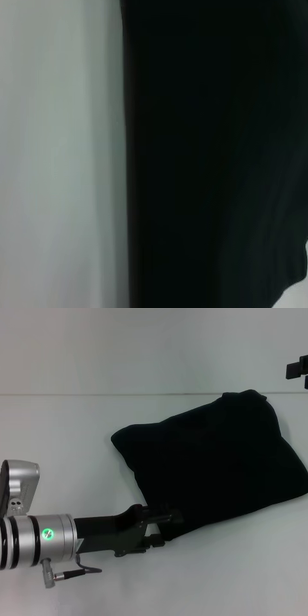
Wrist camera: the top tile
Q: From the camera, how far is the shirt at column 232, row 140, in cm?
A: 19.9 cm.
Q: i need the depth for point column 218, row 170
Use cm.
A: 19.8 cm.
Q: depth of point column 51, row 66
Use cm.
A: 15.9 cm.
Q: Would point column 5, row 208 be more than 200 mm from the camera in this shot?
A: No.
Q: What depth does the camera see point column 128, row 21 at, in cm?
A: 20.8 cm.
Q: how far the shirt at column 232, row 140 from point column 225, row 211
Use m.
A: 0.025 m.
